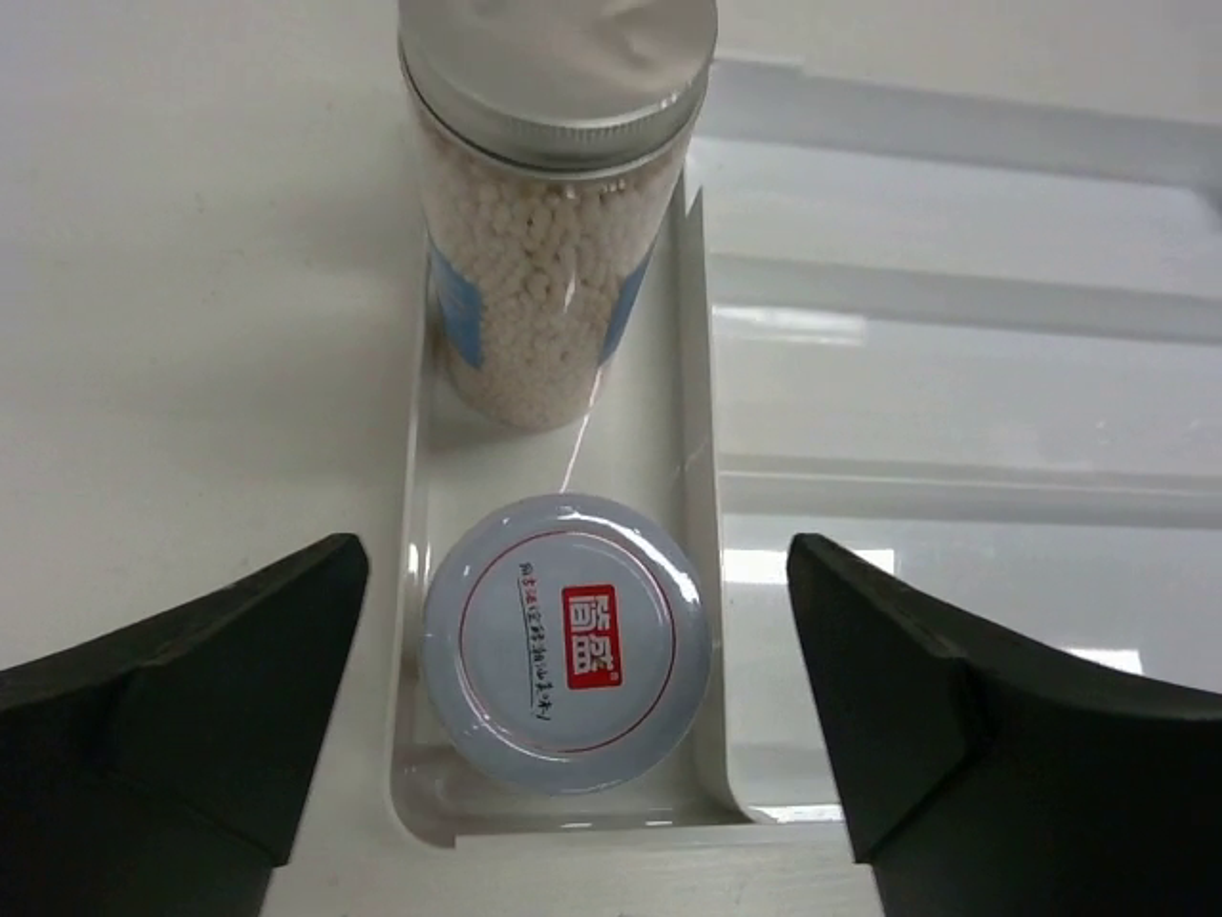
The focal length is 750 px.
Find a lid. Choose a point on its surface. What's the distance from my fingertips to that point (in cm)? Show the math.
Where the fingertips would meet: pixel (573, 552), depth ≈ 14.9 cm
Lid: pixel (566, 650), depth ≈ 15.2 cm
Ahead = object depth − fingertip depth = 15.2 − 14.9 = 0.3 cm
Right of the fingertips ≈ -0.2 cm
Down from the fingertips ≈ 2.0 cm
Straight-line distance = √(ahead² + right² + down²) = √(0.3² + (-0.2)² + 2.0²) = 2.0 cm
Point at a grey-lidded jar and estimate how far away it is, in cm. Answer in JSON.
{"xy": [558, 106], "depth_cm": 12.6}
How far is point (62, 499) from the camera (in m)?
0.24
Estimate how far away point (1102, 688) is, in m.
0.07
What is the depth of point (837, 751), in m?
0.12
